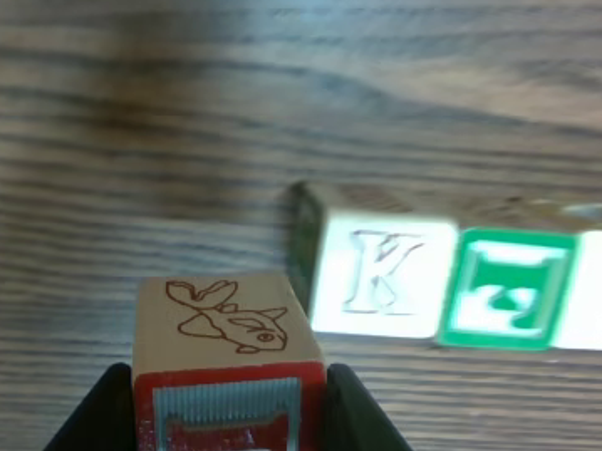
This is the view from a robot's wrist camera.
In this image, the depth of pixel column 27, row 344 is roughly 15 cm.
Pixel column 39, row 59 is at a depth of 13 cm.
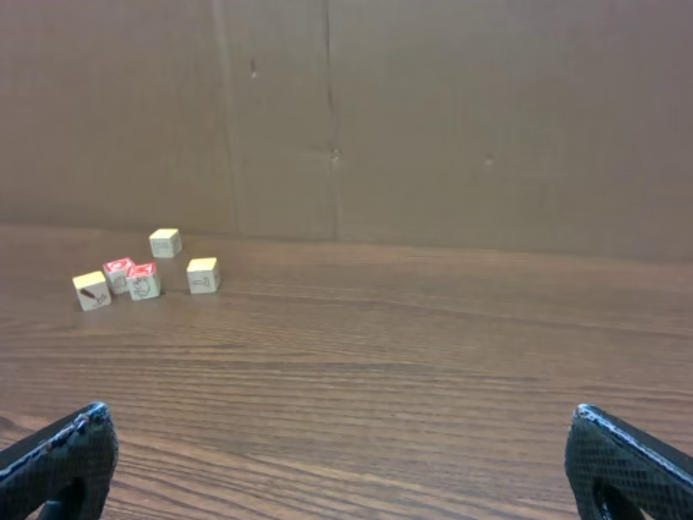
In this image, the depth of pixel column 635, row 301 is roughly 49 cm.
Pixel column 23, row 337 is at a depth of 47 cm.
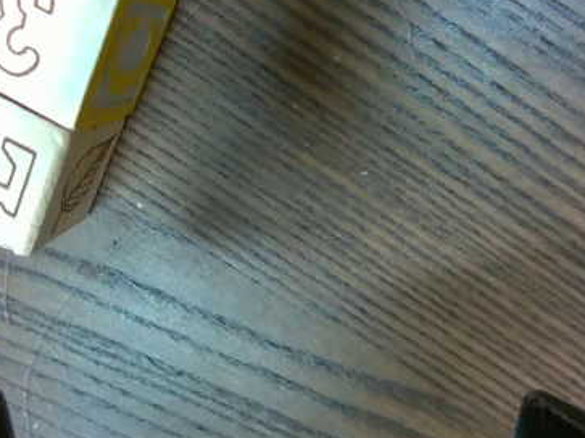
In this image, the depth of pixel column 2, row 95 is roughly 10 cm.
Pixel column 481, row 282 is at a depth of 13 cm.
